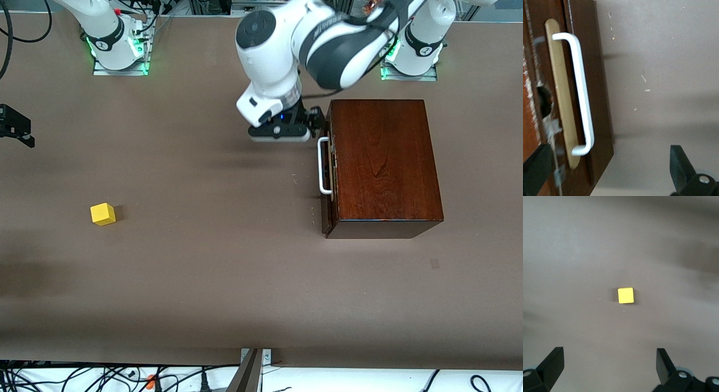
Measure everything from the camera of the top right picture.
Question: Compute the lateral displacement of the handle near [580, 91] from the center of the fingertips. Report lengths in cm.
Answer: 4.5 centimetres to the left

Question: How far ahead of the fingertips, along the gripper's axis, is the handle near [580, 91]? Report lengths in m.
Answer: 0.100 metres

